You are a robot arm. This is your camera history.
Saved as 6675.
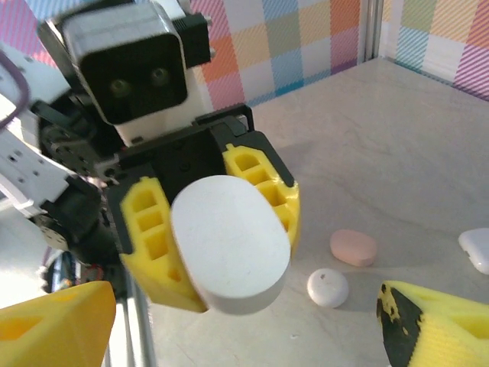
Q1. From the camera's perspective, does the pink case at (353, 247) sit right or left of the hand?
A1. Right.

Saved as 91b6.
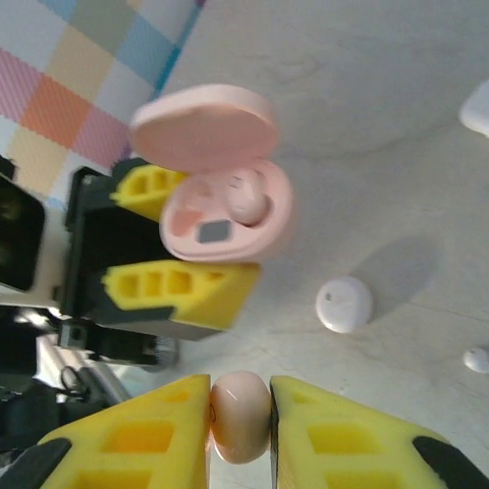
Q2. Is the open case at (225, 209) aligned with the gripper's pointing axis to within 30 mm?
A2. Yep.

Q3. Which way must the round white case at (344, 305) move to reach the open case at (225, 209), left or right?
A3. Left.

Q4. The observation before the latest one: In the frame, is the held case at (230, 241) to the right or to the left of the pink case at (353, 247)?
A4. Left.

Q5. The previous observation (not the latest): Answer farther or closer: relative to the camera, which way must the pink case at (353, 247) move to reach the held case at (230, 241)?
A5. Closer.

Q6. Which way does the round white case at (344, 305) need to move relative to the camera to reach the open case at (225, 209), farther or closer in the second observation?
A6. Closer.

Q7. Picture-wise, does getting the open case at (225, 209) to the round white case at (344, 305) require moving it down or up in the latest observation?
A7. Down.

